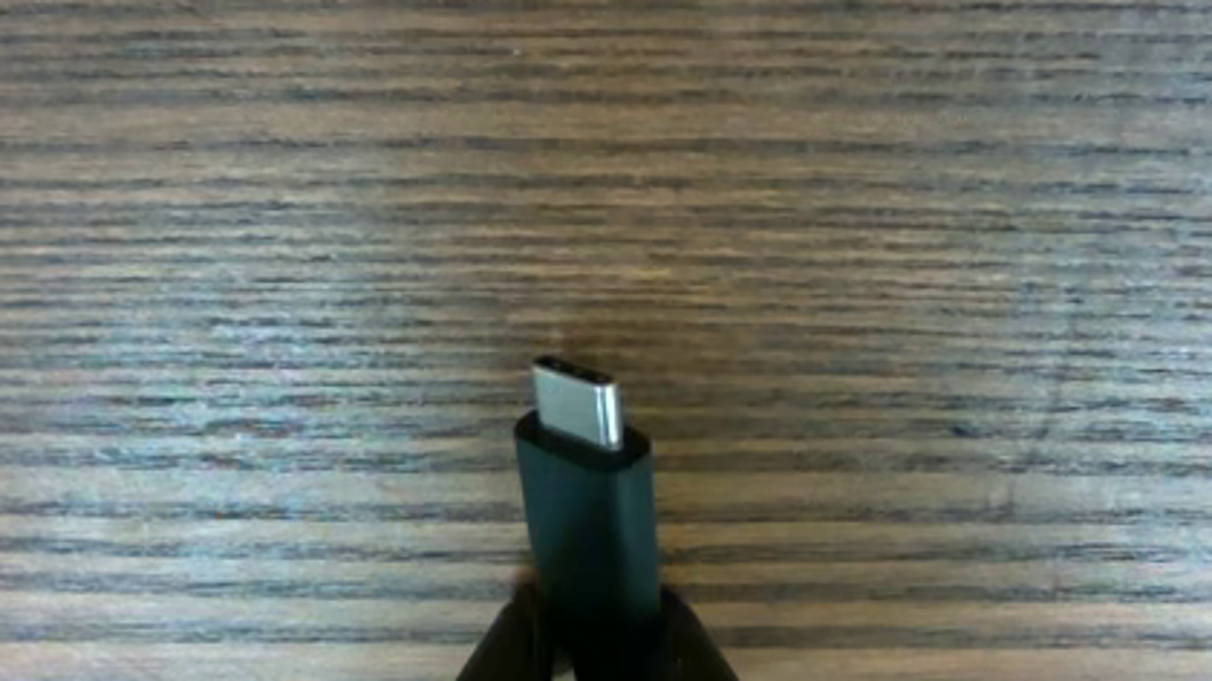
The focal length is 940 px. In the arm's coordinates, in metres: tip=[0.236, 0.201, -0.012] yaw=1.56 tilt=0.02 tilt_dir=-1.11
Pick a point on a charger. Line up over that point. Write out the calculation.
Charger: at (590, 494)
Where the gripper would land: (598, 643)
Gap right in the picture ≈ -0.001 m
Gap up in the picture ≈ 0.021 m
Picture right, in the arm's axes = (cos(yaw), sin(yaw)) = (cos(1.56), sin(1.56)) = (0.011, 1.000)
Picture up, in the arm's axes = (-sin(yaw), cos(yaw)) = (-1.000, 0.011)
Move = gap right * picture right + gap up * picture up = -0.001 * (0.011, 1.000) + 0.021 * (-1.000, 0.011) = (-0.021, -0.001) m
Target = tip + move = (0.236, 0.201) + (-0.021, -0.001) = (0.215, 0.200) m
Distance to move = sqrt((-0.021)^2 + (-0.001)^2) = 0.021 m
Already lined up (within 0.02 m)? 0.021 >= 0.02, so no
